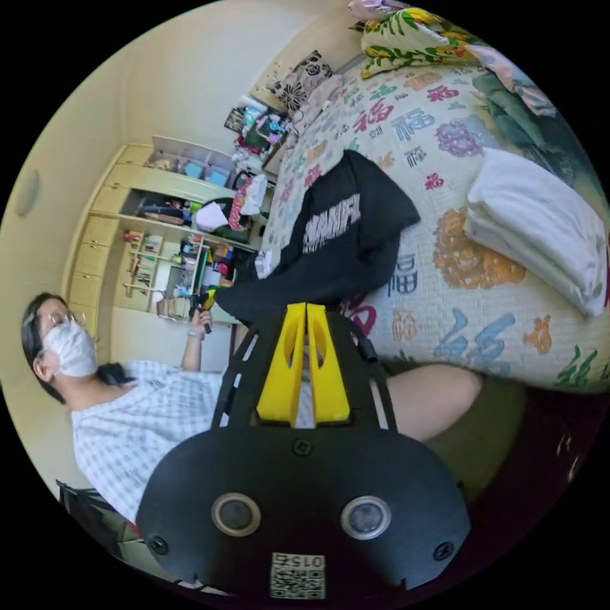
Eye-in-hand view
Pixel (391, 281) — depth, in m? 0.327 meters
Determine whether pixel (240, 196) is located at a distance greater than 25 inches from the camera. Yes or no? yes
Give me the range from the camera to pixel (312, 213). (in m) 0.596 meters
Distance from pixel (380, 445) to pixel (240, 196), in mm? 2020 millimeters
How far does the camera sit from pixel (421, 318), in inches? 10.5 inches
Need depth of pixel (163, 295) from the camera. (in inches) 84.0 inches
